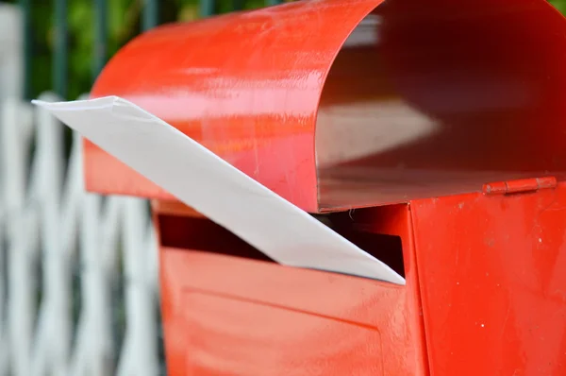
Operator: Which is the more faraway one, the mail slot opening seen at (239,247) or the metal hinge seen at (520,185)?
a. the mail slot opening b. the metal hinge
Robot: a.
Operator: Work out how long the white envelope seen at (214,187) is.
a. 114mm b. 56mm c. 233mm
Robot: c.
Operator: Measure the white envelope seen at (214,187) to the mail slot opening seen at (239,247), straight line.
a. 162mm b. 82mm
Robot: a.
